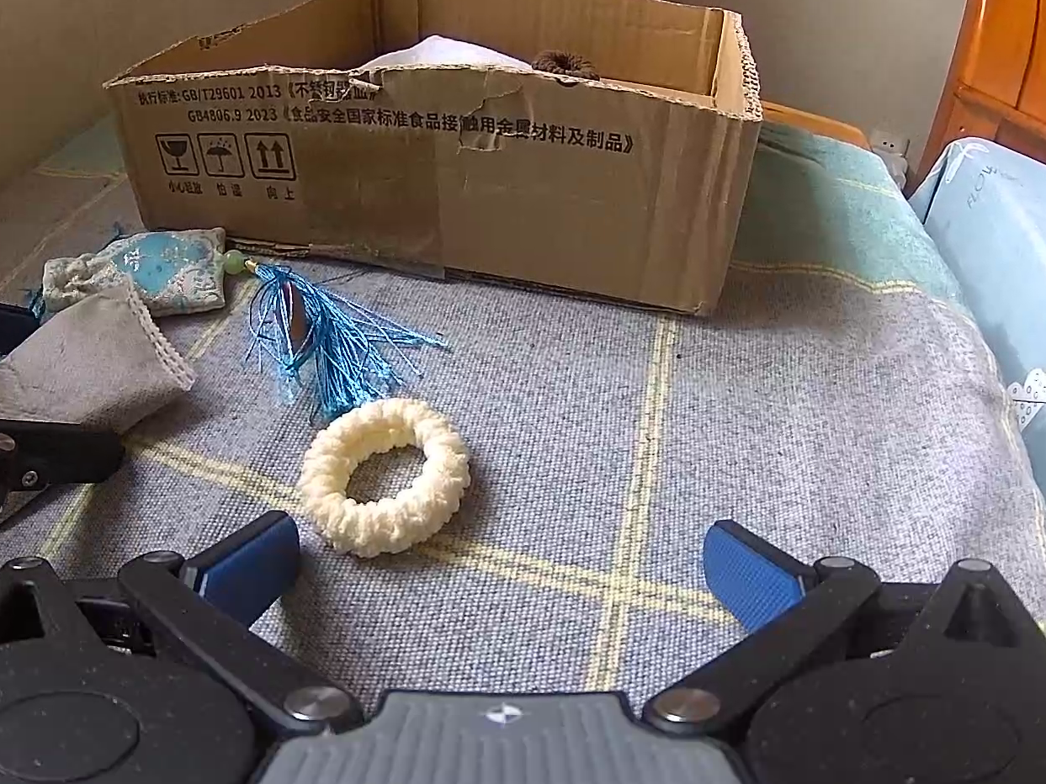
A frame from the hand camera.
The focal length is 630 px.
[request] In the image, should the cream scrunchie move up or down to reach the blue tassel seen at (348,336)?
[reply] up
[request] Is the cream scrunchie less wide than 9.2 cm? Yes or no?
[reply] yes
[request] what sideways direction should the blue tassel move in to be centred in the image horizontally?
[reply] right
